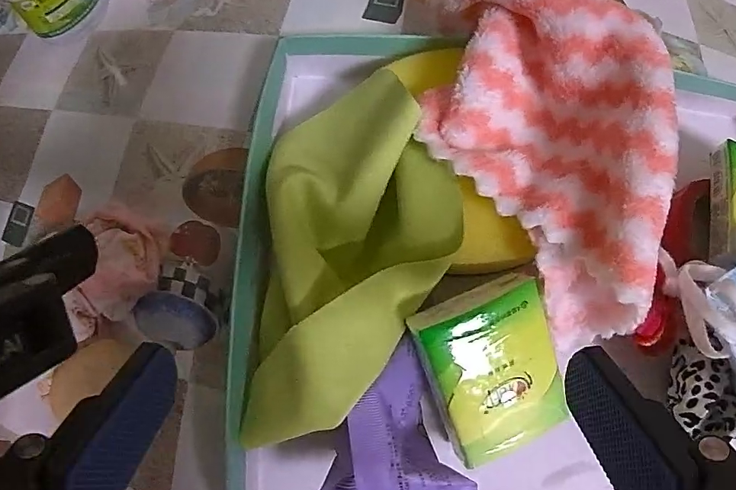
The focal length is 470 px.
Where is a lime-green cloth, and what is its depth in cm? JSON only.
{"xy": [364, 217], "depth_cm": 17.7}
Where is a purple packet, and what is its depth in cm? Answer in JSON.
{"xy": [386, 482], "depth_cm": 13.5}
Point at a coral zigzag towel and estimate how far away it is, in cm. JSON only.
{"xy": [559, 110], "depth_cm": 16.9}
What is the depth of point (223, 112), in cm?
22.9
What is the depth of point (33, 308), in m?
0.087
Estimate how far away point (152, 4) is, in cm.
25.6
